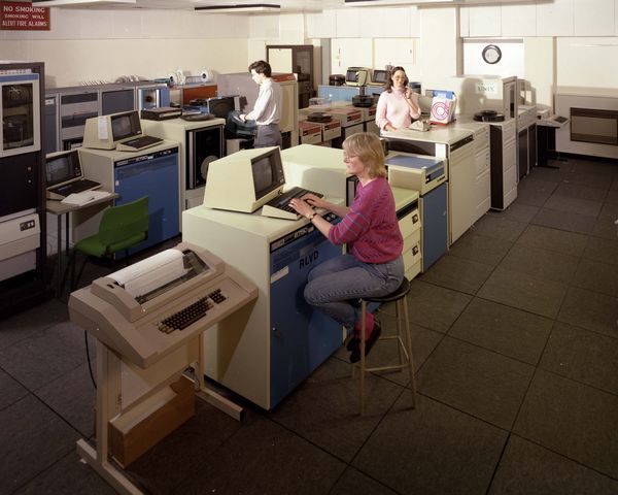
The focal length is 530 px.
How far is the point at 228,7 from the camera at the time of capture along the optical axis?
880 centimetres

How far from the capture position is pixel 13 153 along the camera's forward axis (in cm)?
359

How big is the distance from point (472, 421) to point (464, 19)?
7352 millimetres

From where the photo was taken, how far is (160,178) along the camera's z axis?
493 centimetres

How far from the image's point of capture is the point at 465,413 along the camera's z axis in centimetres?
281

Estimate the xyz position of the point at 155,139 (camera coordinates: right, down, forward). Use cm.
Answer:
(-143, -100, 496)

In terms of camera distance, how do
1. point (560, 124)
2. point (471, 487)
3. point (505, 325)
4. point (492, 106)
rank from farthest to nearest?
point (560, 124), point (492, 106), point (505, 325), point (471, 487)

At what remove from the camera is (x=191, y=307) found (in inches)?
92.8

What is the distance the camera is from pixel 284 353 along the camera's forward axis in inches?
110

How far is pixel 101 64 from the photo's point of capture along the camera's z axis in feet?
27.8

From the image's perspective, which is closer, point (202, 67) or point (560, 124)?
point (560, 124)

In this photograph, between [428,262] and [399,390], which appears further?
[428,262]

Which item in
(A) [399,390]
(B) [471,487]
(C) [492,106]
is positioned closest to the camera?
(B) [471,487]

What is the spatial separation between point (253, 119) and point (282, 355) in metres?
3.36

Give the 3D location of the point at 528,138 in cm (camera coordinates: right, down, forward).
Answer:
(305, -151, 741)

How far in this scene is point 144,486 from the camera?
7.78 ft

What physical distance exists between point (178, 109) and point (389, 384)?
3720mm

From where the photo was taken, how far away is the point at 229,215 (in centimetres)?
279

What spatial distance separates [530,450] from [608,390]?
0.76 metres

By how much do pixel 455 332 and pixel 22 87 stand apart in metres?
3.32

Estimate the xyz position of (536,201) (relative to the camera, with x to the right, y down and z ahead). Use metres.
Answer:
(2.66, -0.54, 6.26)

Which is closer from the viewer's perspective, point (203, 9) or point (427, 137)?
point (427, 137)

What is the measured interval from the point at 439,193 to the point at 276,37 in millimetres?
7783
